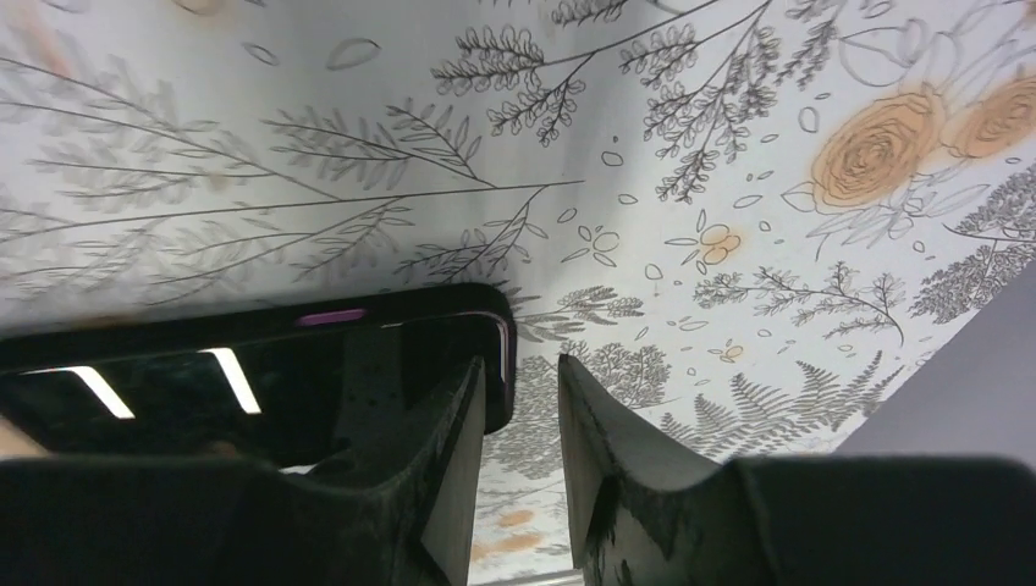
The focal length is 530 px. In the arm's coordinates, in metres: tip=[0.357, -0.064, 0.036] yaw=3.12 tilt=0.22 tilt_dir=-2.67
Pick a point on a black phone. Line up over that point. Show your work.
Black phone: at (244, 380)
Spot straight below the gripper: (508, 316)
Error right in the image ≈ -0.082 m
Error up in the image ≈ -0.012 m
Image right, in the arm's axes = (cos(yaw), sin(yaw)) = (cos(3.12), sin(3.12)) = (-1.000, 0.022)
Image up, in the arm's axes = (-sin(yaw), cos(yaw)) = (-0.022, -1.000)
Move = error right × image right + error up × image up = -0.082 × (-1.000, 0.022) + (-0.012) × (-0.022, -1.000) = (0.082, 0.010) m
Goal = tip + move = (0.357, -0.064) + (0.082, 0.010) = (0.439, -0.054) m
Distance to move = √(0.082² + 0.010²) = 0.083 m
Lined up before moving (within 0.02 m)? 0.083 ≥ 0.02, so no
